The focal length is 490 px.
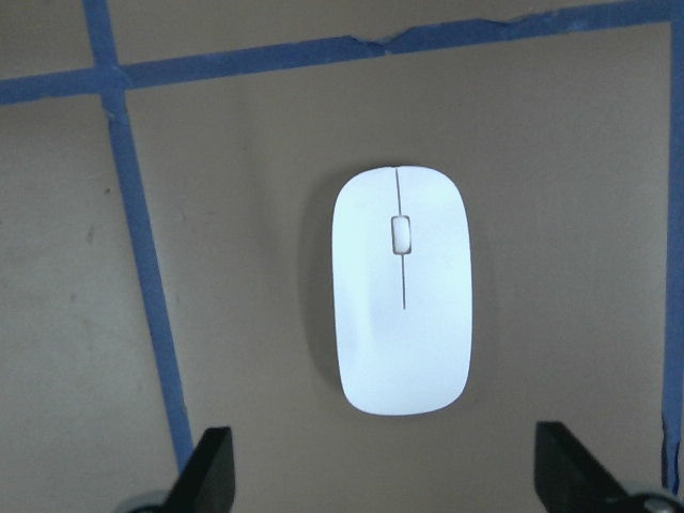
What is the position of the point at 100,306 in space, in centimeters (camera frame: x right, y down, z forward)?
(-11.5, 2.5, 22.8)

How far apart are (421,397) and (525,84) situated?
142 mm

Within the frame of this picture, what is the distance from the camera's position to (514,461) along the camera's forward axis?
245 mm

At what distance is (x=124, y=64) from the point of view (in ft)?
0.67

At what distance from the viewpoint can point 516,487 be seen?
249 millimetres

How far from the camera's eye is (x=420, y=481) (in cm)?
24.8

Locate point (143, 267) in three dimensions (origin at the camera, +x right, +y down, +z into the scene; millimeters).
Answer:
(-93, 7, 224)

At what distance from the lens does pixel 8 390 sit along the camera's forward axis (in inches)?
9.36

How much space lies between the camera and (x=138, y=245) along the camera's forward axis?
8.74 inches

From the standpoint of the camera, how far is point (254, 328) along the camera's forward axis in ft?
0.76

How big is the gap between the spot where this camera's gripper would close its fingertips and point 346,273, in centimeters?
6.8

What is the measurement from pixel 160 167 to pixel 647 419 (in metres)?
0.26

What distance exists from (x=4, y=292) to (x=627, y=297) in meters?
0.29

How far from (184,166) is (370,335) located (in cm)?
10.8

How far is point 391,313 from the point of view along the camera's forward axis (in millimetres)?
204

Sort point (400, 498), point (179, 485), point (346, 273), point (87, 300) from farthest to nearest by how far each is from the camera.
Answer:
point (400, 498), point (87, 300), point (346, 273), point (179, 485)

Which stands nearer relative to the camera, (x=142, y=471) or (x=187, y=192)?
(x=187, y=192)

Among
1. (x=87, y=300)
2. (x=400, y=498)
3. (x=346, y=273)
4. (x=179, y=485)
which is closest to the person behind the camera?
(x=179, y=485)

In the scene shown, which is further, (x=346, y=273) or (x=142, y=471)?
(x=142, y=471)

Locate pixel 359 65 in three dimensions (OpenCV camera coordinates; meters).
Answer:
(0.005, -0.078, 0.205)

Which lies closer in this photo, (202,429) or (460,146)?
(460,146)

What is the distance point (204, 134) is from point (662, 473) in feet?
0.90

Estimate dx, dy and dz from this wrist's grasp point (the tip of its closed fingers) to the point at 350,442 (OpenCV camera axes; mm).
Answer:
(-10, 34, 84)

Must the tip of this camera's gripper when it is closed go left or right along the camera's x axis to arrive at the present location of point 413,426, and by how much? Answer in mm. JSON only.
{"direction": "right", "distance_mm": 21}

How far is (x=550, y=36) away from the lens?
0.20m

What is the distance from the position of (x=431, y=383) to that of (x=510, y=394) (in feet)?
0.15

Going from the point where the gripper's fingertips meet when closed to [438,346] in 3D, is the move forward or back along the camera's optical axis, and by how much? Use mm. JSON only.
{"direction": "forward", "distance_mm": 49}
